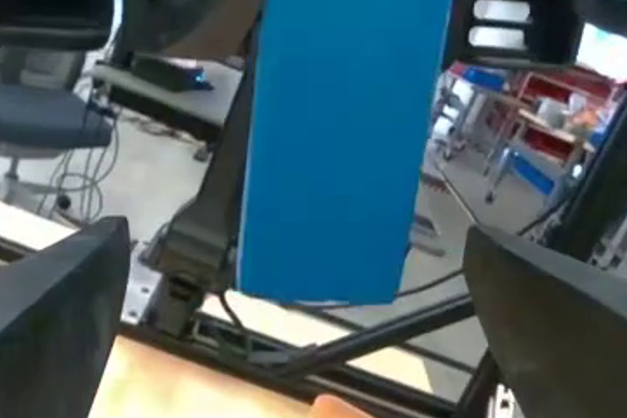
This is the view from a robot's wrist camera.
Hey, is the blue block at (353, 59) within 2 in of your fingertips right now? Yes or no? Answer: Yes.
